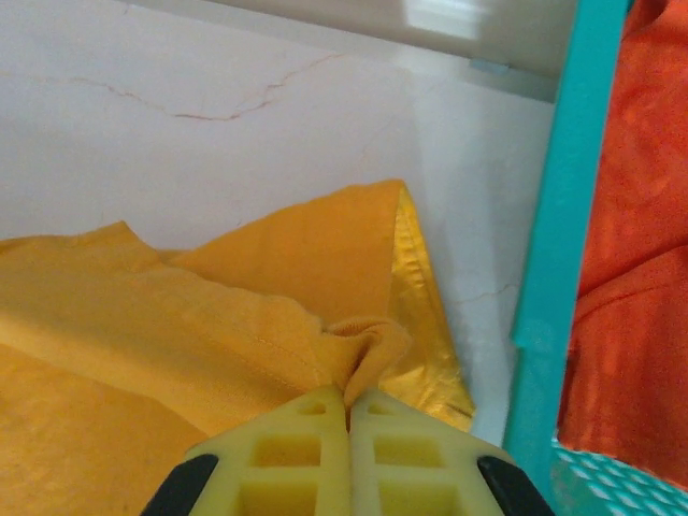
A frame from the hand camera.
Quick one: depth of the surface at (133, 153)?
249 millimetres
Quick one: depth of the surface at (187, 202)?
243 millimetres
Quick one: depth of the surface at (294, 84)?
258 millimetres
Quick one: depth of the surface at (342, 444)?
69 millimetres
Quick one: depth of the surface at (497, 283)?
231 millimetres
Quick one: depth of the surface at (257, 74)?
259 millimetres
